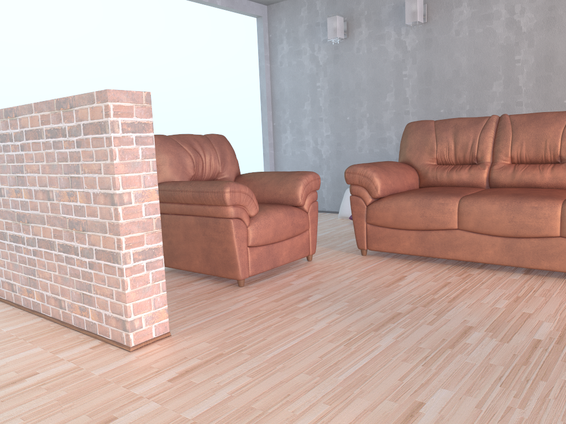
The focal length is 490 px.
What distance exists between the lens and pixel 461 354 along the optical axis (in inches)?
73.0

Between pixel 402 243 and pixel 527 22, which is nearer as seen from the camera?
pixel 402 243

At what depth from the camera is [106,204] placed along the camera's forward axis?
6.50 feet

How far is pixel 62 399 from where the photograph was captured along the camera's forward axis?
165 cm

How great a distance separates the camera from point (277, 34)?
584 centimetres

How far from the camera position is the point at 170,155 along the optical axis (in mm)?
3212

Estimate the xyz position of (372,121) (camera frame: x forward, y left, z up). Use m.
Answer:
(5.21, -0.96, 0.96)

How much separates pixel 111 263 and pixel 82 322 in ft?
1.39

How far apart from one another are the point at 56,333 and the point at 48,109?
40.1 inches

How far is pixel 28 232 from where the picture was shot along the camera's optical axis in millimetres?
2463

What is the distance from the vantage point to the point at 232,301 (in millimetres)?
2607

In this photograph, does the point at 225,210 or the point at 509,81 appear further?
the point at 509,81

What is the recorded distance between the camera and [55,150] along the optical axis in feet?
7.16

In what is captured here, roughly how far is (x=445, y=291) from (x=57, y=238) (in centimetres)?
197

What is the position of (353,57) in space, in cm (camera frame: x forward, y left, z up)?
(525, -76, 166)

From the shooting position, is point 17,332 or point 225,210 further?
point 225,210

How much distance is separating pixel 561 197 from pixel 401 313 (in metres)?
1.26

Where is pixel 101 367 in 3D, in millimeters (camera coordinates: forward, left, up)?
(1877, 693, -598)

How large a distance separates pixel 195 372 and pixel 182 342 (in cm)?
31

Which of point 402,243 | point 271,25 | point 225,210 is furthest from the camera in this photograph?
point 271,25

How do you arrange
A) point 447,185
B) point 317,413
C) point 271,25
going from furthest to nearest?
point 271,25, point 447,185, point 317,413

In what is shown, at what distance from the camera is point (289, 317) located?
233cm

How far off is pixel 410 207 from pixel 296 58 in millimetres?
3148
